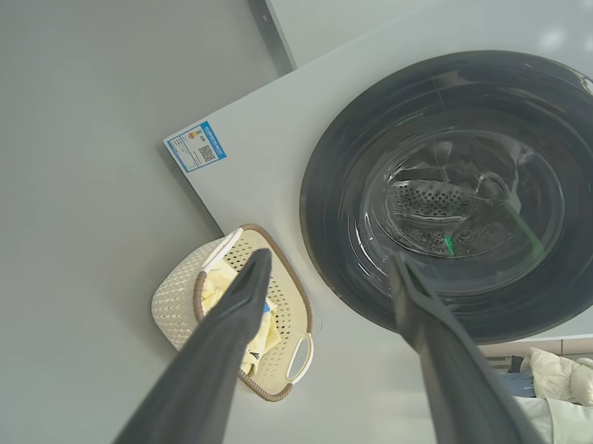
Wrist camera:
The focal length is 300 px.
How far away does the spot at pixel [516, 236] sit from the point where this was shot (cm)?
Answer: About 45.1 cm from the camera.
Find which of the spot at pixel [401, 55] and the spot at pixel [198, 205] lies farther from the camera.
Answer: Farther: the spot at pixel [198, 205]
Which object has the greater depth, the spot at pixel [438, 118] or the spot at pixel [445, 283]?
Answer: The spot at pixel [445, 283] is the farther one.
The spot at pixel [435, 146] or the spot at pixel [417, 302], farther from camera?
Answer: The spot at pixel [435, 146].
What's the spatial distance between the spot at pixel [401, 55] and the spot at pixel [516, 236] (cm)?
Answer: Estimated: 33.3 cm.
